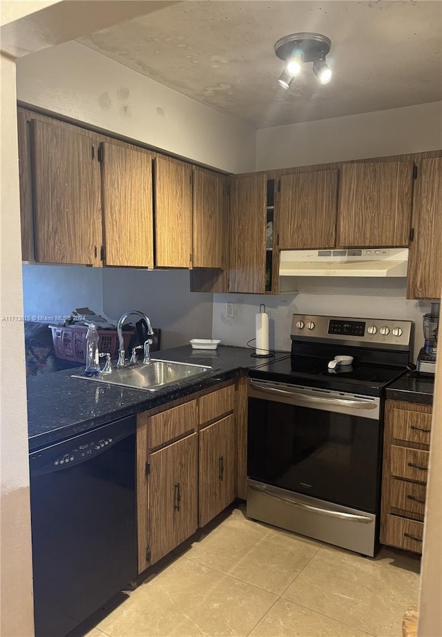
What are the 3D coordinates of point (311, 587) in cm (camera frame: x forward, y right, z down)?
(225, 43, 127)

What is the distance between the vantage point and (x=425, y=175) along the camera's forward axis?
8.36 ft

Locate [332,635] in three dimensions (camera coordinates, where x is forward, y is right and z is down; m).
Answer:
(1.95, 0.45, 1.29)

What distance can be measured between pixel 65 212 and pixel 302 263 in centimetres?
146

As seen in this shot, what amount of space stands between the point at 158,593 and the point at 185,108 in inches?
100

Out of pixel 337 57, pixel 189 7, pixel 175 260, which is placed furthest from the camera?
pixel 175 260

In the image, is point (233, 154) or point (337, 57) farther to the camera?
point (233, 154)

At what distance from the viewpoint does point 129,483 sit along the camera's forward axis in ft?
6.79

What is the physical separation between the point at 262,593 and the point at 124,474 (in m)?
0.87

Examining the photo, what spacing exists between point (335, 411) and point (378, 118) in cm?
185

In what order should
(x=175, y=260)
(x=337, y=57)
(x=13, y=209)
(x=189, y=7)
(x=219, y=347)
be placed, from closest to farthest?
(x=13, y=209) < (x=189, y=7) < (x=337, y=57) < (x=175, y=260) < (x=219, y=347)

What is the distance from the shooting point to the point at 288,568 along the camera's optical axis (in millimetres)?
2396

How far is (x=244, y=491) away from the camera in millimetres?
2895

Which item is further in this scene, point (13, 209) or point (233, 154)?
point (233, 154)

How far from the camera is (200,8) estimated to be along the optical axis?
1.82 meters

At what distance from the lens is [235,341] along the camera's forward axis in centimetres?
351

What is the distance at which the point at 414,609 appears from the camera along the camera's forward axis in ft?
3.26

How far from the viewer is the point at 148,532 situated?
86.6 inches

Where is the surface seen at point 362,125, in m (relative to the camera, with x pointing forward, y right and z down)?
(3.04, 0.90, -1.23)

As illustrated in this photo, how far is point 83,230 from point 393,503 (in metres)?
2.01

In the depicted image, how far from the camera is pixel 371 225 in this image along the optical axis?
2.70m

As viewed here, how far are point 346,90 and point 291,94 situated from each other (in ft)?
1.00
